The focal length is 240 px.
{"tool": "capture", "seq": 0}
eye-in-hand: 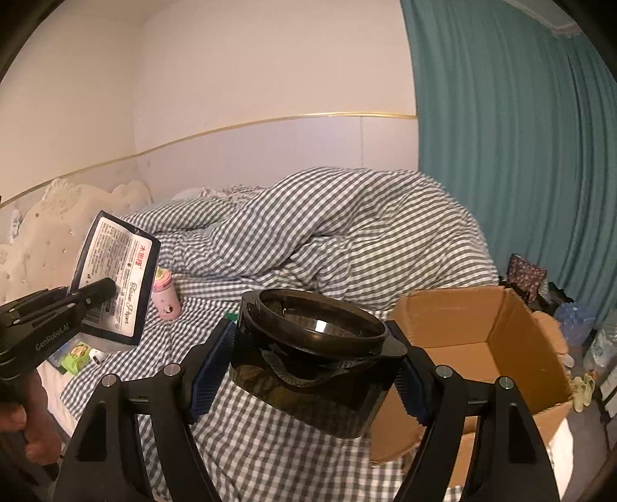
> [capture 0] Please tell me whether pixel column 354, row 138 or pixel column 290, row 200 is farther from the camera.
pixel column 354, row 138
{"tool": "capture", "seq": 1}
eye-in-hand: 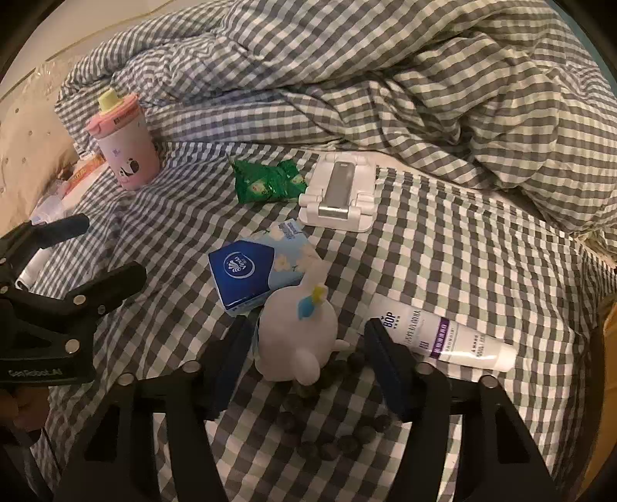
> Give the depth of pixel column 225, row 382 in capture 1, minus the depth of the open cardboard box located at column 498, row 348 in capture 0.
-0.279 m
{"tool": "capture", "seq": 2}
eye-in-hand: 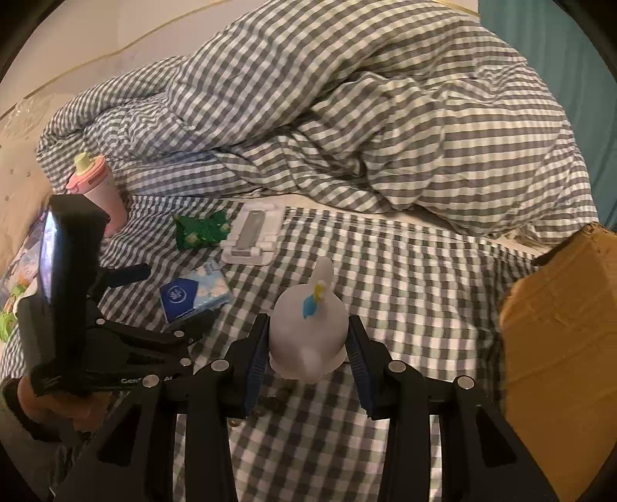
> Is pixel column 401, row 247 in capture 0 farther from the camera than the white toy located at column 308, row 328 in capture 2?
yes
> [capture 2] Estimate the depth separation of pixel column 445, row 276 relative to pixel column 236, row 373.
0.159 m
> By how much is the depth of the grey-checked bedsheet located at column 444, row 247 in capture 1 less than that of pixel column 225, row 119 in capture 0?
1.083 m
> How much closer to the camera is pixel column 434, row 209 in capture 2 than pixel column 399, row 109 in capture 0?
0.823 m
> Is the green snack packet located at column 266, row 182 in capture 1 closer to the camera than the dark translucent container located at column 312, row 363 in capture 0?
no
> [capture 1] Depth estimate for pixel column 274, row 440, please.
0.109 m
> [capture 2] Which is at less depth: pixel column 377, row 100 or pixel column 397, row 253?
pixel column 377, row 100
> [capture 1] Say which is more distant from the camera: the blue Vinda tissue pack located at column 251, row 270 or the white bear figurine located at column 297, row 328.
the blue Vinda tissue pack
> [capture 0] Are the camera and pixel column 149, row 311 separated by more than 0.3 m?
yes
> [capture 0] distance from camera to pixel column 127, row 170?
1.396 m
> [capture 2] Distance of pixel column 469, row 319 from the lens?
0.194 m
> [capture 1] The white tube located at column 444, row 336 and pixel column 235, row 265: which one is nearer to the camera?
the white tube located at column 444, row 336
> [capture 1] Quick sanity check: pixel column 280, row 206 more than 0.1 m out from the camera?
yes
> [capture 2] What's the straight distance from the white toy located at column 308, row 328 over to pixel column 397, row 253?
0.197 m
